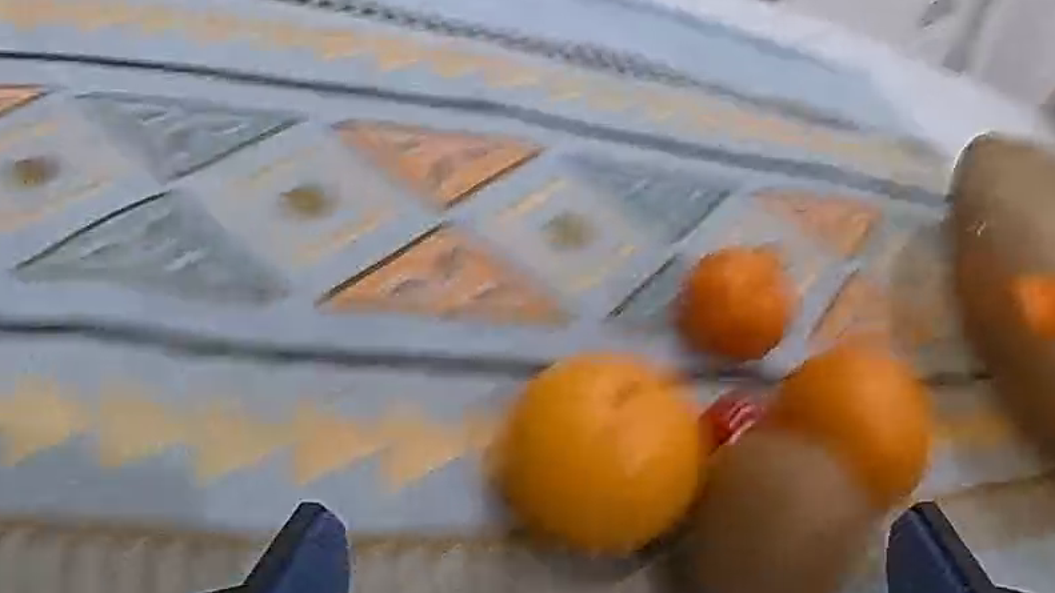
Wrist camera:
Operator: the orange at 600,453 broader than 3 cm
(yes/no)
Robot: Yes.
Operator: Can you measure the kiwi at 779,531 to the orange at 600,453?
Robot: Roughly 5.1 cm.
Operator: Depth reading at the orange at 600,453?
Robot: Roughly 20.7 cm.
